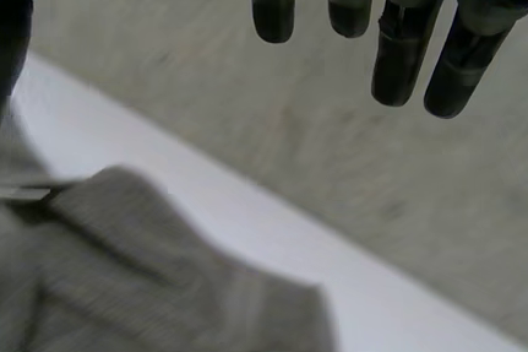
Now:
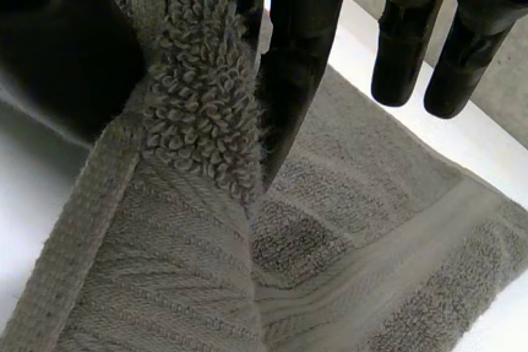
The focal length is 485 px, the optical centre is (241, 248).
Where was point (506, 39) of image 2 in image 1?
[324, 163]
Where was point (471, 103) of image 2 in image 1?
[311, 222]
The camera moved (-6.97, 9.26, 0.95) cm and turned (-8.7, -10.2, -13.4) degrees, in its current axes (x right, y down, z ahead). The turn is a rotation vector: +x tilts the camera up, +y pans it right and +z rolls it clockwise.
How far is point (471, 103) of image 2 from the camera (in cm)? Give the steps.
Match in image 1: (311, 222)
Lens distortion: small
Without the rotation = (311, 222) rotated by (8.7, 10.2, 13.4) degrees = (417, 173)
Disparity in y = 173 − 103 = 70 px
Pixels from centre = 173 − 248 = -75 px
Depth = (focal length × move down − pixels from centre × move ahead) ÷ disparity = (485 × 9.26 − (-75) × 0.95) ÷ 70 = (4491.1 − (-71.25)) ÷ 70 = 4562.35 ÷ 70 = 65.2 cm
